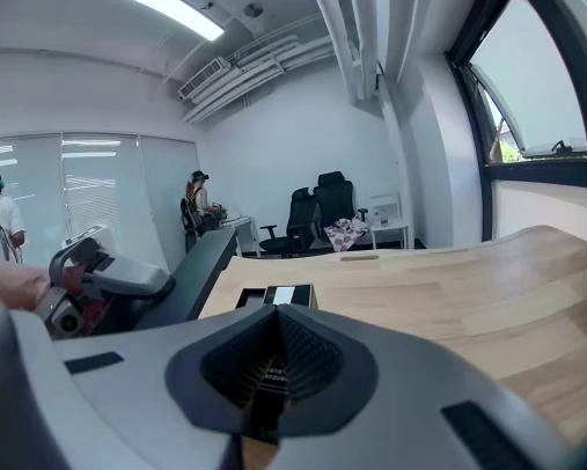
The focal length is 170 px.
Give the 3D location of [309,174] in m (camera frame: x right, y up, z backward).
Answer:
(0.244, 0.877, -2.442)

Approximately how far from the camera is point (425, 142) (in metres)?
1.271

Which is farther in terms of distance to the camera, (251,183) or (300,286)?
(251,183)

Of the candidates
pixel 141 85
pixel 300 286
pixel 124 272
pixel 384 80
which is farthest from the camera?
pixel 141 85

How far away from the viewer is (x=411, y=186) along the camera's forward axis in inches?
73.51

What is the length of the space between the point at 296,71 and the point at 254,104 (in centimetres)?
89.8

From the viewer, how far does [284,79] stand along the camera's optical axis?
7.137 ft

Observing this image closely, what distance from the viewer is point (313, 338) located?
0.283 ft

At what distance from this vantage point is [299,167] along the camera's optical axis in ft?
8.086

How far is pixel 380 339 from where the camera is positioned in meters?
0.080

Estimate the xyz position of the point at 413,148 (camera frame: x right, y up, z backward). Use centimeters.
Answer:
(137.7, 93.4, -164.8)

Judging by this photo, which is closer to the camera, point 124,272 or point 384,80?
point 124,272

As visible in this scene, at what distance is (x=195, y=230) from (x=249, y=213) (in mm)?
971

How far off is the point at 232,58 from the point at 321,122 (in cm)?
170.8

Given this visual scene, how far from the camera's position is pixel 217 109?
7.924 ft

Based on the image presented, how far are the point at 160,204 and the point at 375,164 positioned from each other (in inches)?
125.53

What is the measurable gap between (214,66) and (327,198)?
2450 mm

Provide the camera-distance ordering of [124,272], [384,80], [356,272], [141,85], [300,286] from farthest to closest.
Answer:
[141,85] > [384,80] > [356,272] > [300,286] > [124,272]

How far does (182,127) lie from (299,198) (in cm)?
258.0

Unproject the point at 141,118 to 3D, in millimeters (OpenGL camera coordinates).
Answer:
(-2364, 1804, -1810)

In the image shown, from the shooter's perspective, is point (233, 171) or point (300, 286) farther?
point (233, 171)

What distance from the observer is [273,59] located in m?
1.636

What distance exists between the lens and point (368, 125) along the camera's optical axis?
2.000m
